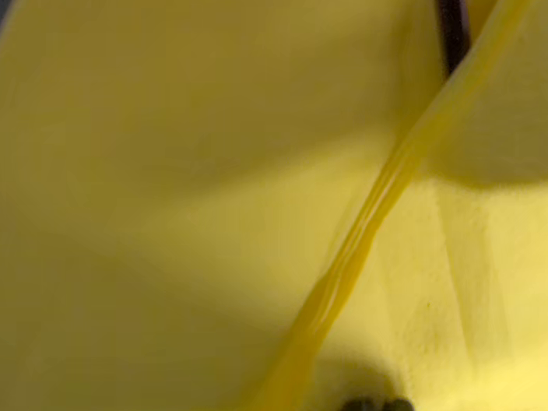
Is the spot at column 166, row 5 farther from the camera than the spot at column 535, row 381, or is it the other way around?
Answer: The spot at column 535, row 381
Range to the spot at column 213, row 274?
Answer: 7.9 centimeters
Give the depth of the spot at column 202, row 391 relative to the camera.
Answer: 8.6 centimeters
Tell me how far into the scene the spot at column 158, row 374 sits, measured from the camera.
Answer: 8.3 centimeters
